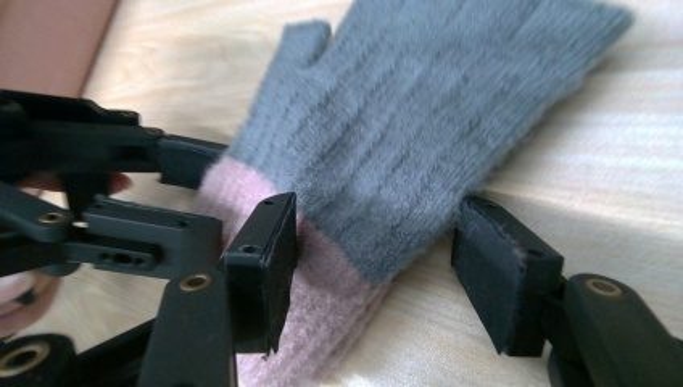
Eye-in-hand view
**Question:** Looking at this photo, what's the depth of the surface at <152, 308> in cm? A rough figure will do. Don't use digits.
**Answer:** nineteen centimetres

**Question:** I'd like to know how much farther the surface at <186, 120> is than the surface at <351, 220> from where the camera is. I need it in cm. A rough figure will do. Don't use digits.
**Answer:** twelve centimetres

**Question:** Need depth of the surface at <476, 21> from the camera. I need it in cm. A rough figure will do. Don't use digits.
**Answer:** twelve centimetres

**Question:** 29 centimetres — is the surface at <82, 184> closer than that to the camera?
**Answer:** yes

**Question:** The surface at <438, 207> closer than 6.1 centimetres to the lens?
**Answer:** no

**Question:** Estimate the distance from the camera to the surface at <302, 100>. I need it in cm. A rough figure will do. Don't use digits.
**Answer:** thirteen centimetres

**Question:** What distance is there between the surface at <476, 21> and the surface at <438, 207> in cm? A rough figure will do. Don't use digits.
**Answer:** seven centimetres

